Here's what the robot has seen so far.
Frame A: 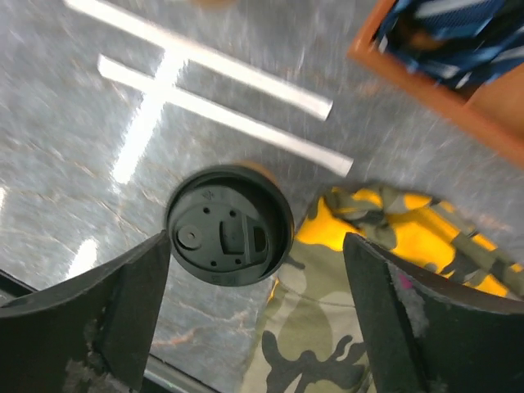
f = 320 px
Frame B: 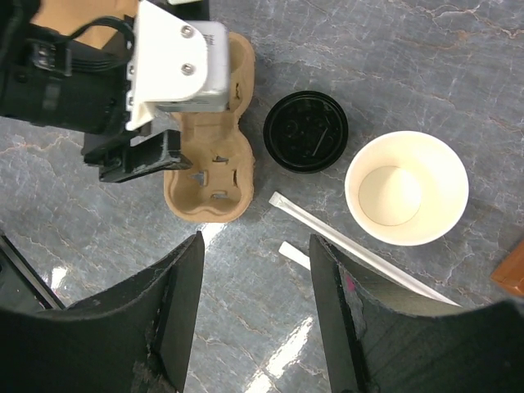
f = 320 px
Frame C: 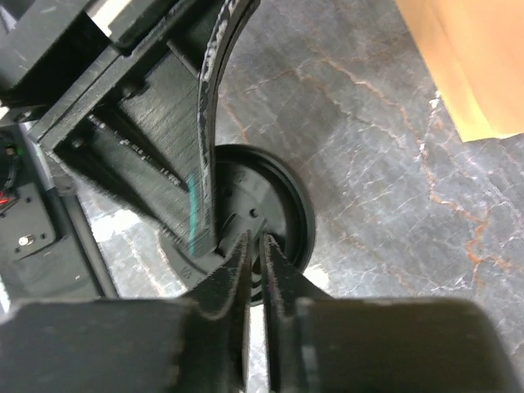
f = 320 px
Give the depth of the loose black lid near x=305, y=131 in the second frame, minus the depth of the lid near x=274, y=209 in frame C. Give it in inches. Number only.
8.1
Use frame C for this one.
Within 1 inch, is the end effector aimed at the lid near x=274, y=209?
Yes.
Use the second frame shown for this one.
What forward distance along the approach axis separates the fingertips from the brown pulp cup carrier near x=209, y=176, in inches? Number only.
7.7
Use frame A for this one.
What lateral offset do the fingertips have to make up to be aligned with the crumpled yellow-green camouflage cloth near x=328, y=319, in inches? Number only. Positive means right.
2.6
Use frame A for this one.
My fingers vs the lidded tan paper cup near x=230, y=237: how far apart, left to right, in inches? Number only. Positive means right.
-0.7
